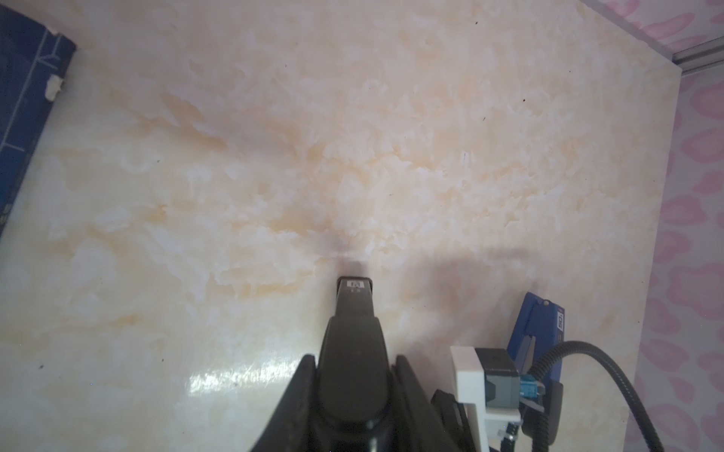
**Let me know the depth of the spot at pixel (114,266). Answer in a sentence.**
I'd estimate 17.4 centimetres.

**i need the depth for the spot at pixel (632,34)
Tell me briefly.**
Looks like 39.7 centimetres.

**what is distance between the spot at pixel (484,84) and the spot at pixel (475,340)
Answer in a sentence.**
It's about 27.9 centimetres.

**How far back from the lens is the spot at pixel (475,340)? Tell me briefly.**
Looks like 30.9 centimetres.

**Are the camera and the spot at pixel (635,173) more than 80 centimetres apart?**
Nope

